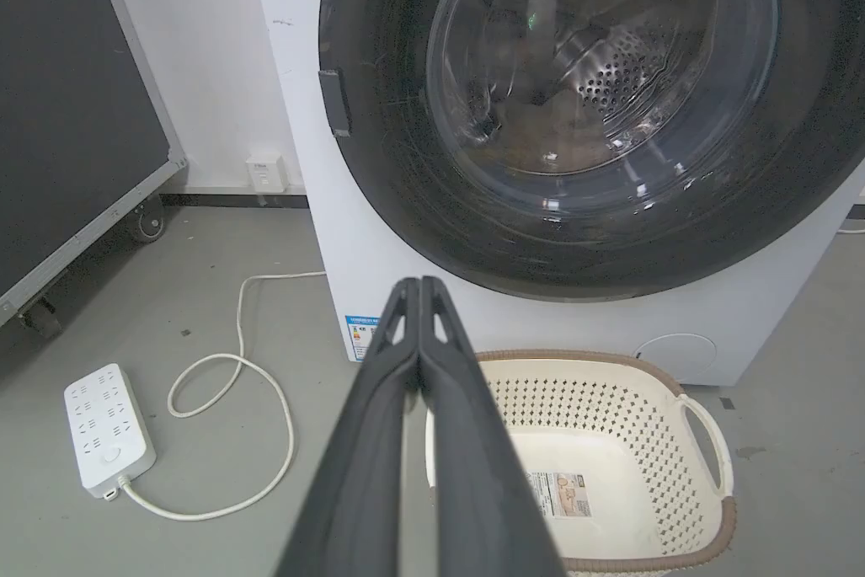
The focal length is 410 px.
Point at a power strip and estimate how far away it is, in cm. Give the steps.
Location: (111, 440)
Edge pixels: (74, 445), (141, 420)
Size in pixels = √((141 - 74)² + (445 - 420)²) = 72 px
Real size ≈ 10.5 cm
Depth = focal length × real size / size in pixels = 410 × 10.5 / 72 = 59.8 cm
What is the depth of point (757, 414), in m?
0.62
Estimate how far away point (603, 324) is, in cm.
57.2
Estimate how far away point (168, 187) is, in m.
1.23
